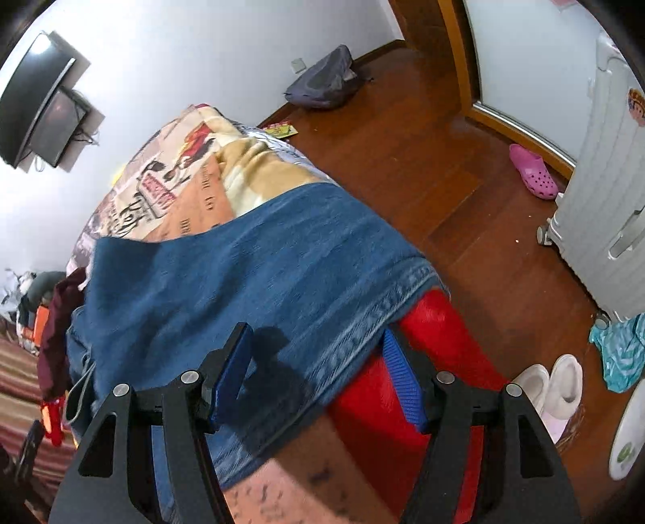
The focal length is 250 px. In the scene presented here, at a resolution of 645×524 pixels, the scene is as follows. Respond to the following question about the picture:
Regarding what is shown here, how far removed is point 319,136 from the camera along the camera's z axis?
1108 mm

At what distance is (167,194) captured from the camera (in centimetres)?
44.5

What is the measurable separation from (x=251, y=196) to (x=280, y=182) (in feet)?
0.108

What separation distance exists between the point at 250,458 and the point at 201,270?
120 mm

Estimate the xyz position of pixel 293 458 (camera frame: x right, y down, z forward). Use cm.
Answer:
(-0.9, 8.4, 8.5)

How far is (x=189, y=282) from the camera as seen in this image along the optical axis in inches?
5.90

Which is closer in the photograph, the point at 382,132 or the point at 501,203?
the point at 501,203

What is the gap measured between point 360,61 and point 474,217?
1.409 meters

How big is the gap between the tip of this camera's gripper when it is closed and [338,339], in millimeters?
21

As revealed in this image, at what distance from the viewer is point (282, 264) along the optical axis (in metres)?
0.148

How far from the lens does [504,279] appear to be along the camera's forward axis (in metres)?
0.535

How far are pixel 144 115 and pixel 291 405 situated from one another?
1.520 meters

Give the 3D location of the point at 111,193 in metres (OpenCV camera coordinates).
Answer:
(-0.626, -0.229, 0.552)

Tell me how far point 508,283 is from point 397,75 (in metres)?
1.317

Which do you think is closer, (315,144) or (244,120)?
(315,144)

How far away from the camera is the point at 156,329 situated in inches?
4.98

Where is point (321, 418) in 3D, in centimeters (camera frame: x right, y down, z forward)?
(0.3, 6.7, 9.4)

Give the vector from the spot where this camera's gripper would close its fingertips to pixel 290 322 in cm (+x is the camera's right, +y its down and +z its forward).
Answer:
(-1.3, -0.9, -0.8)

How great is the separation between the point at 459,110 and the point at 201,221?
1.159m

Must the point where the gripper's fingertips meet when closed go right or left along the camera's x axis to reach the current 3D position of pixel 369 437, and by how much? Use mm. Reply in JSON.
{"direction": "right", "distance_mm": 22}

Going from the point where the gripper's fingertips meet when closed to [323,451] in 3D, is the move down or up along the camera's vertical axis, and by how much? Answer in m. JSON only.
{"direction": "down", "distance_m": 0.043}

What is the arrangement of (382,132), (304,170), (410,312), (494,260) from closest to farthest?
1. (410,312)
2. (304,170)
3. (494,260)
4. (382,132)

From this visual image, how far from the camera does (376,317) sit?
113mm

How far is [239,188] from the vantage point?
0.245 metres

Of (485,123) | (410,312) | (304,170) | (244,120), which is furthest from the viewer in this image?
(244,120)

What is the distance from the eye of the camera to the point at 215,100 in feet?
3.593

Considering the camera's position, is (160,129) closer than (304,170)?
No
